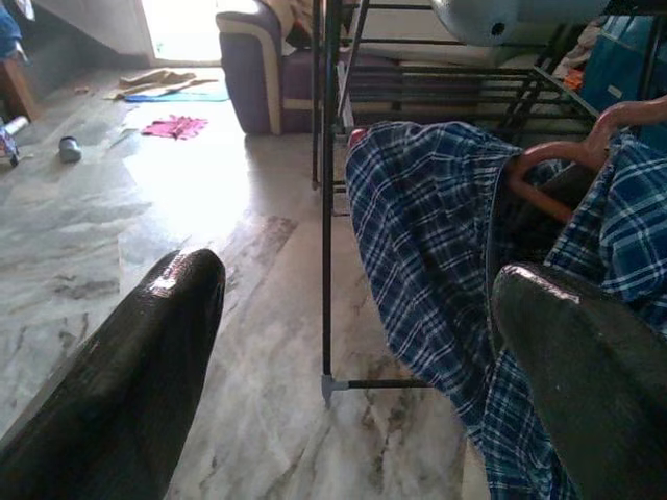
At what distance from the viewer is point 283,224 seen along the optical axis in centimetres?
136.4

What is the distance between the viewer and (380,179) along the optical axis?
32.0cm

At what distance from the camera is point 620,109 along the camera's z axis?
21.6 cm

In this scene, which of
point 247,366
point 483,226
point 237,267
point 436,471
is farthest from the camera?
point 237,267

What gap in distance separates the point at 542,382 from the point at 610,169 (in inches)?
6.49

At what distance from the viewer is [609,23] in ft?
3.153

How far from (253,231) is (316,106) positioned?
42.3 cm

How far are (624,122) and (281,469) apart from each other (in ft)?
2.588

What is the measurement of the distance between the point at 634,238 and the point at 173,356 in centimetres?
19.8

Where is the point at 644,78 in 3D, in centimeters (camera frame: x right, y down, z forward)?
(55.2, -30.4, 76.7)

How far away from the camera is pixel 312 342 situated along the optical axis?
3.332ft

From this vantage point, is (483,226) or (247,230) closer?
(483,226)

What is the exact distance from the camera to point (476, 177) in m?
0.278

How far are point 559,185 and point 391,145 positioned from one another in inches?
4.71

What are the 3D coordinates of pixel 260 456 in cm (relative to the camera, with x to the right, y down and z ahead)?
(-14.9, 39.9, 80.7)

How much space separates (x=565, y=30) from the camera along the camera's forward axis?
0.975 metres

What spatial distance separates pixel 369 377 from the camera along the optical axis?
95.1cm

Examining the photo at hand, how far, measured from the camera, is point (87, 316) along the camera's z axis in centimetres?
104.7

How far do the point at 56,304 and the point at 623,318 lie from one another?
4.152ft

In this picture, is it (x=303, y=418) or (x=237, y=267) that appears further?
(x=237, y=267)

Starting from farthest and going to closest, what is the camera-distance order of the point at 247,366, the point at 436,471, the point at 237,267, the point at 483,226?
1. the point at 237,267
2. the point at 247,366
3. the point at 436,471
4. the point at 483,226

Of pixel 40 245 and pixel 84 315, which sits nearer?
pixel 84 315

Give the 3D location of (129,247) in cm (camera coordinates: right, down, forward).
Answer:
(-61.7, 0.0, 125.6)
